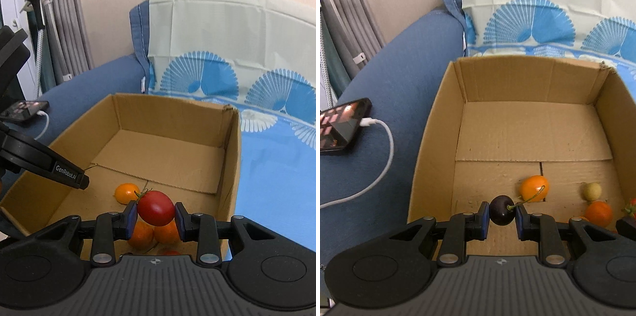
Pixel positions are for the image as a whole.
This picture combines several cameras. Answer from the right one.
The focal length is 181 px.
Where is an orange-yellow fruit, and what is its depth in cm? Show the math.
Location: (534, 188)
Edges: (521, 195), (548, 182)
Span in the image = sqrt((548 - 521)^2 + (195 - 182)^2) = 30 px
Physical span ≈ 4.0 cm
Depth = focal length * physical span / span in the image = 181 * 4.0 / 30 = 24.1 cm
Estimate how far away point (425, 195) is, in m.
0.177
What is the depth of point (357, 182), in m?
0.144
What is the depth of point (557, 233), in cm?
7.9
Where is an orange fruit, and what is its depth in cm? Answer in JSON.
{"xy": [598, 214], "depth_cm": 20.5}
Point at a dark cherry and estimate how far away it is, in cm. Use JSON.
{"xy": [500, 212], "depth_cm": 13.0}
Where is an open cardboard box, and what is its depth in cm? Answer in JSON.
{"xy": [440, 126], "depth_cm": 22.2}
